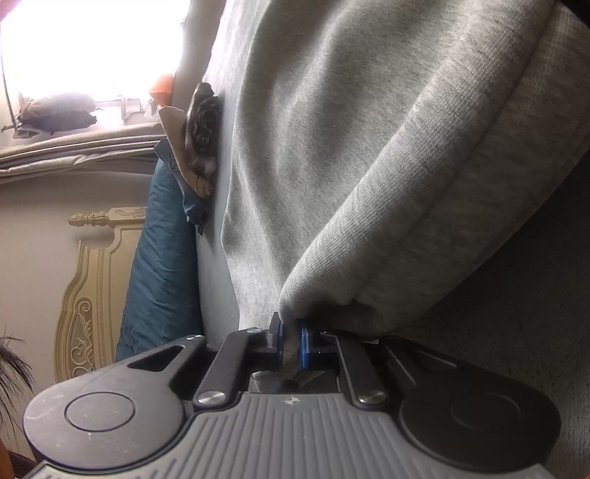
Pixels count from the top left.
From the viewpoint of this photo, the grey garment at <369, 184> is 3 inches away.
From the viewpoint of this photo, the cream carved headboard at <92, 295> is 47 inches away.
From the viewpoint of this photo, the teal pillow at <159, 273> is 34 inches away.
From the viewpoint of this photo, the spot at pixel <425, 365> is 3 inches away.
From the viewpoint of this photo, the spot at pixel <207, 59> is 49 inches away.
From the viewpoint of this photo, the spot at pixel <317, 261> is 4 inches away.
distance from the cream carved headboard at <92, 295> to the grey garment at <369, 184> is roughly 62 inches
